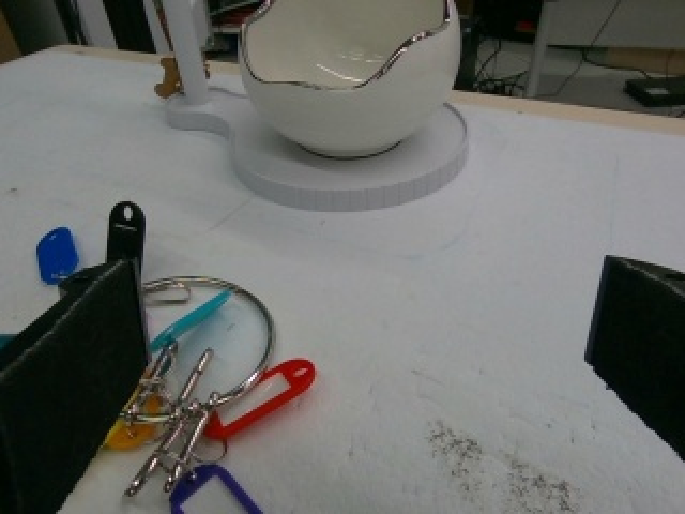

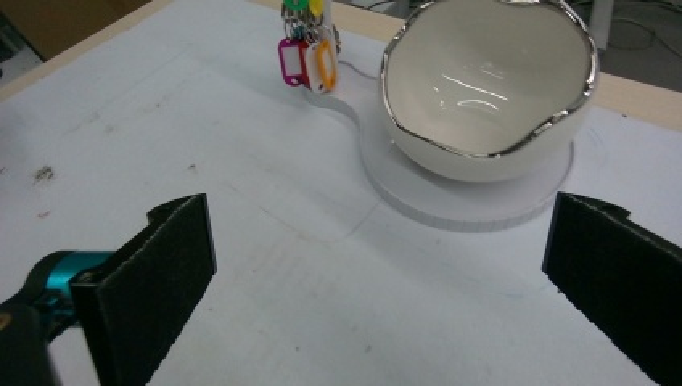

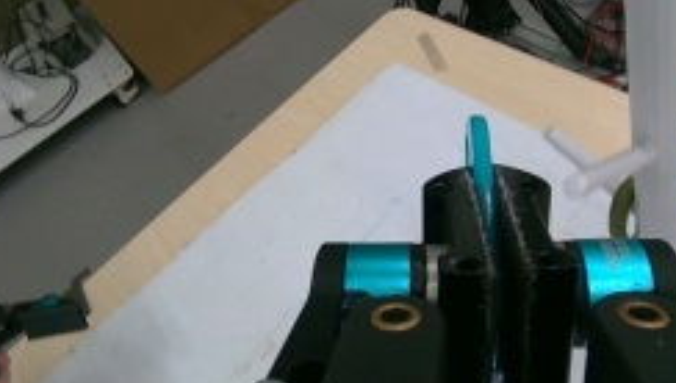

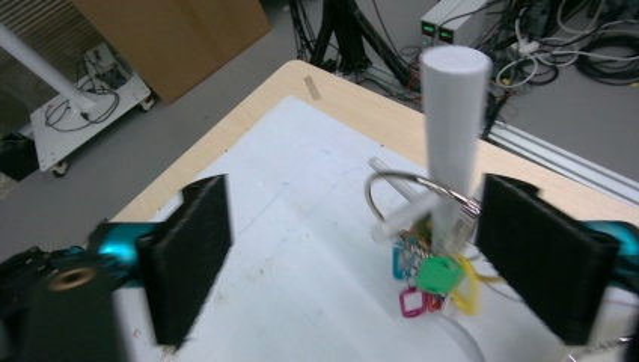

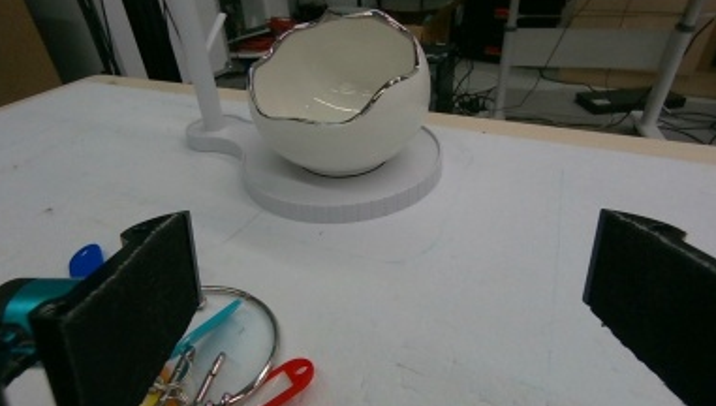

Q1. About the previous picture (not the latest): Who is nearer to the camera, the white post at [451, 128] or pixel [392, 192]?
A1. The white post at [451, 128]

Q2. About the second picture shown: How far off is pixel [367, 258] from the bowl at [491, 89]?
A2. 16.3 cm

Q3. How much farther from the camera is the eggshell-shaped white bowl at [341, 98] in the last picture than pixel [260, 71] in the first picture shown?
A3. 6.7 cm

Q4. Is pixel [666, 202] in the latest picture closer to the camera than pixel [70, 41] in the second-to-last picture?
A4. Yes

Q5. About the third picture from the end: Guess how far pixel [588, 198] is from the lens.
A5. 41.0 cm

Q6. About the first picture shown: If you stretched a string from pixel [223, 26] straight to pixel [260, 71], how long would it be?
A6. 271.4 cm

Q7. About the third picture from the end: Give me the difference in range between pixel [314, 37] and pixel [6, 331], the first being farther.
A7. 142.8 cm

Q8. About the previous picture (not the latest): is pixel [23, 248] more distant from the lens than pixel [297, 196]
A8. Yes

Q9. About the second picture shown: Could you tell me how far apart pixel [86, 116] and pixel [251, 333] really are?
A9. 32.9 cm

